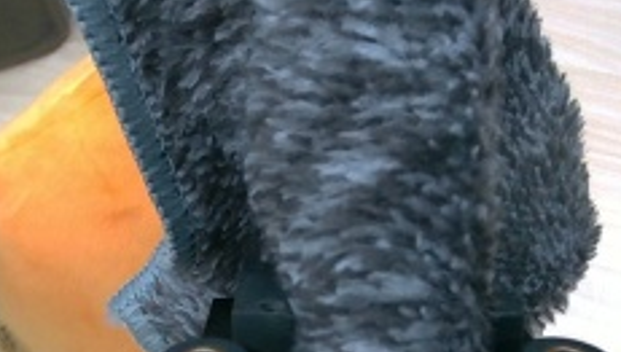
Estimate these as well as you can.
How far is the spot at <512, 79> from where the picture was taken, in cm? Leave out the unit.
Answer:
8.6
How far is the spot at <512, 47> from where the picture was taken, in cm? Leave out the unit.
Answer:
8.3
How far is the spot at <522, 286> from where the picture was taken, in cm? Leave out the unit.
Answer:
9.6
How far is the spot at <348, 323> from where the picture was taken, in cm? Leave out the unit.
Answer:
7.0
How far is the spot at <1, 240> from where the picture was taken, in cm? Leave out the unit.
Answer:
13.5
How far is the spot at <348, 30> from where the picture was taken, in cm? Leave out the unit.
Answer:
7.1
